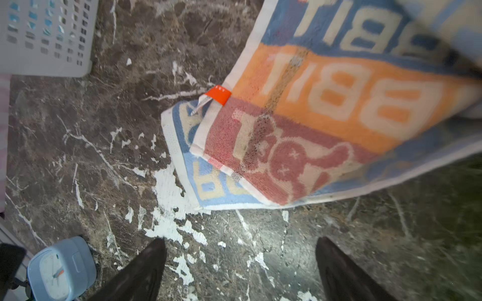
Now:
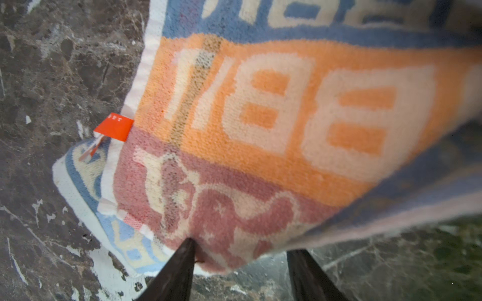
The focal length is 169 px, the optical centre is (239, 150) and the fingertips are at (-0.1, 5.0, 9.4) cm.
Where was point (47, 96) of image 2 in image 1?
[151, 43]
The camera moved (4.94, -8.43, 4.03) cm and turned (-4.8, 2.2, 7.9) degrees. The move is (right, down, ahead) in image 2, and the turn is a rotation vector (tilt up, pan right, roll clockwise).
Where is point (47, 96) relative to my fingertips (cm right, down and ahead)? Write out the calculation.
In image 1: (151, 43)
Lens distortion: small
With the camera's turn undone = (151, 43) rotated by (4.8, -2.2, -7.9) degrees = (121, 34)
Disparity in x = 121 - 47 = 74 px
Pixels from centre = 121 - 239 = -118 px
Depth = (focal length * move right - pixels from centre * move ahead) / disparity = (169 * 4.94 - (-118) * 4.03) / 74 = (834.86 - (-475.54)) / 74 = 1310.4 / 74 = 17.7 cm
Right of the camera ≈ -20.2 cm
Down from the camera ≈ -5.3 cm
From the fingertips = (right, down, depth) - fingertips = (-20.2, -5.3, 17.7) - (-0.1, 5.0, 9.4) = (-20.1, -10.3, 8.3) cm
Between the fingers? no
